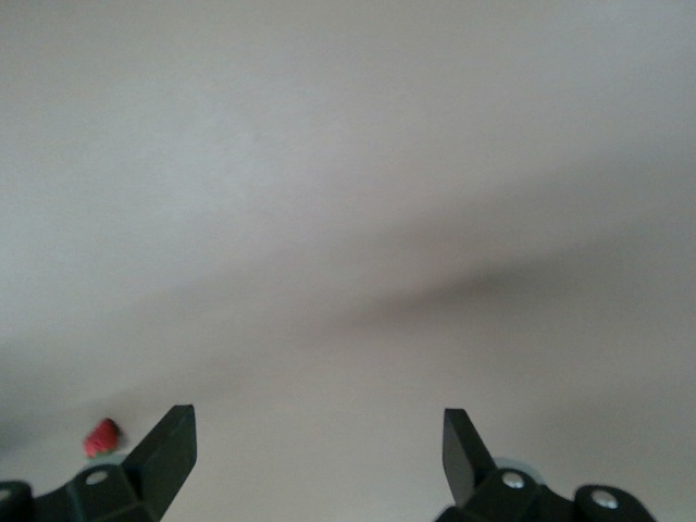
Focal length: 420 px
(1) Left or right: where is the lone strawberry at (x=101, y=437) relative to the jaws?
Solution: left
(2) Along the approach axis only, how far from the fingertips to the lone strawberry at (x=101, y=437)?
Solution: 26 cm
